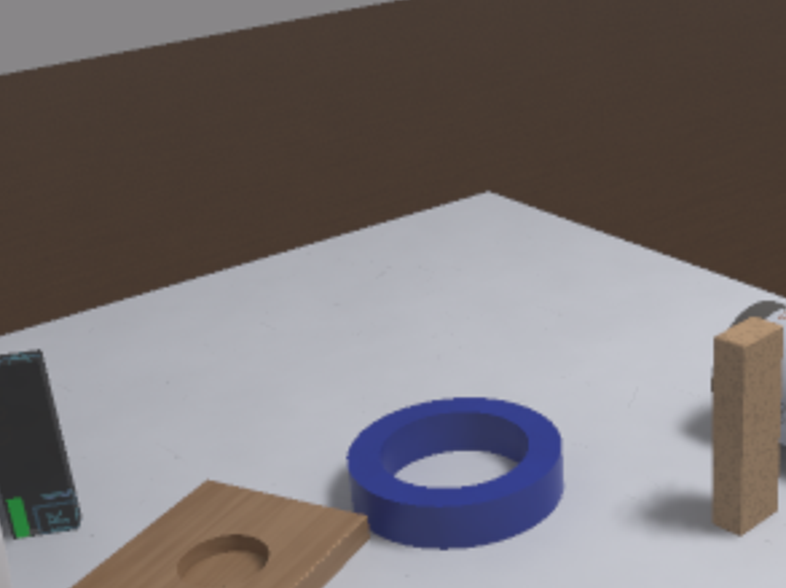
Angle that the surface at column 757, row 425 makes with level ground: 90°
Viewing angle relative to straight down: 68°
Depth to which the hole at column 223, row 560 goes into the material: 0.4 inches
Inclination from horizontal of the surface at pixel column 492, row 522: 90°
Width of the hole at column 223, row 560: 1.7 inches
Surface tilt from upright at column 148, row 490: 90°
